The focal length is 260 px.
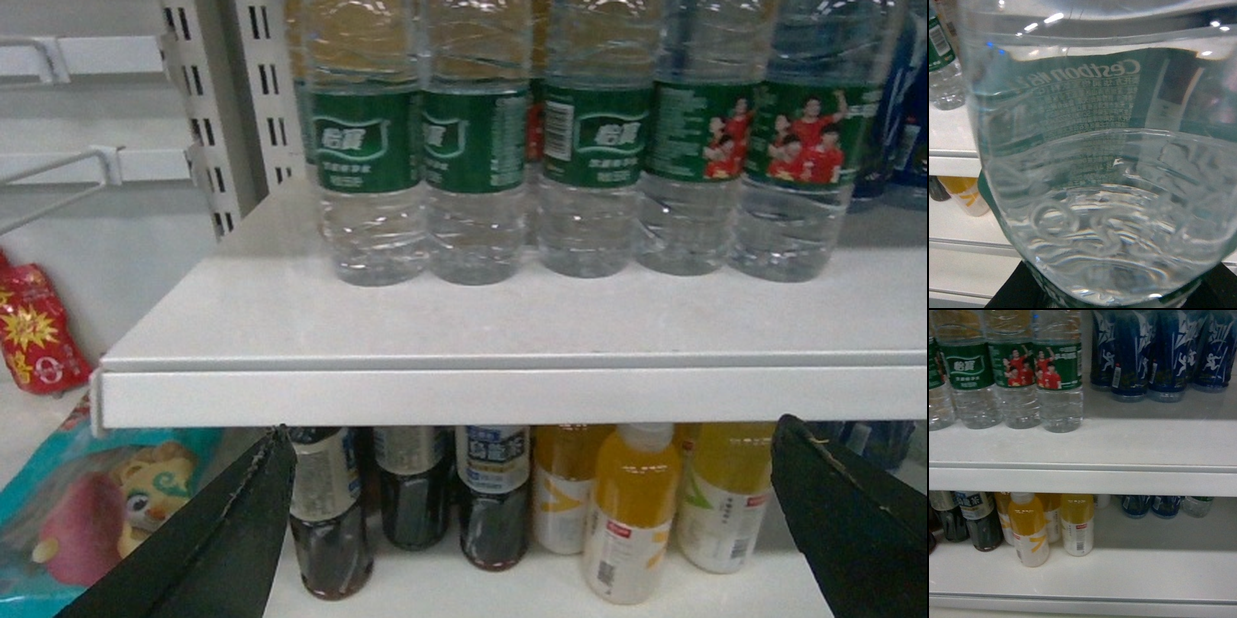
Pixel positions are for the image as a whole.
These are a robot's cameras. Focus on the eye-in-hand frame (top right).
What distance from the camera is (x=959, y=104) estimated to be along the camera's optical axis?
14.94 inches

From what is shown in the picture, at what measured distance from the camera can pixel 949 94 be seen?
361 mm

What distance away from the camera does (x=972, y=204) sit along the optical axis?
21.57 inches

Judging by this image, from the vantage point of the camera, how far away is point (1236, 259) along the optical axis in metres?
0.48

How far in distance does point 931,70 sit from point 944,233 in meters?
0.40

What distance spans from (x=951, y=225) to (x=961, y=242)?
5.6 centimetres

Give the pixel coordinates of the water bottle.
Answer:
(1116, 167)

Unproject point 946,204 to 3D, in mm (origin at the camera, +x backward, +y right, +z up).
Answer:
(-625, -339, -125)

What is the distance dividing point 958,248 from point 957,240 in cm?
1.8

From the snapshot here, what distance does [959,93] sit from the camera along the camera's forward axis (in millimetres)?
368

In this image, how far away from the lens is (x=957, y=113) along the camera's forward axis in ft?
1.23

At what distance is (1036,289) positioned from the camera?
7.0 cm

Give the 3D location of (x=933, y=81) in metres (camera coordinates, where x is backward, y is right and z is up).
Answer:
(-0.338, -0.199, 0.097)

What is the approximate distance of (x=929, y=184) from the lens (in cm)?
58.1
